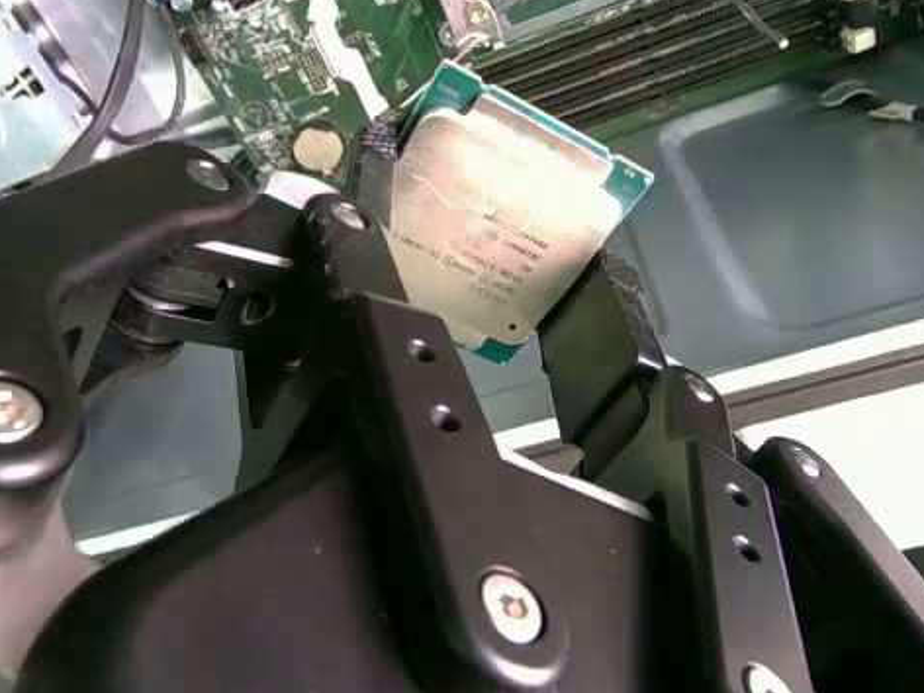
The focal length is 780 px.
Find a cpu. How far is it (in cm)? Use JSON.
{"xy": [498, 239], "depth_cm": 15.2}
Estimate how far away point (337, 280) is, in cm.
10.0
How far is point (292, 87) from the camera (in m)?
0.302
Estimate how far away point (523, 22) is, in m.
0.283
